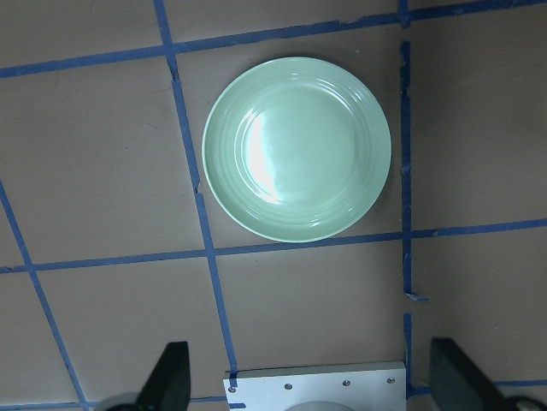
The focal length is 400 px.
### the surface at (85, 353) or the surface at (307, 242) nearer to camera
surface at (307, 242)

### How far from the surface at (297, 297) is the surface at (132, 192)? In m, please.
0.243

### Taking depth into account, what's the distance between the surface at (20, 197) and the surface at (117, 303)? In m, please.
0.179

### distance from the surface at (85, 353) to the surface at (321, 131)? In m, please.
0.454

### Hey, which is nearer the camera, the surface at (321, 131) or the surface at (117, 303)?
surface at (321, 131)

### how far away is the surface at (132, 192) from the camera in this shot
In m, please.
0.471

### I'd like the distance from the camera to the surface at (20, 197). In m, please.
0.481

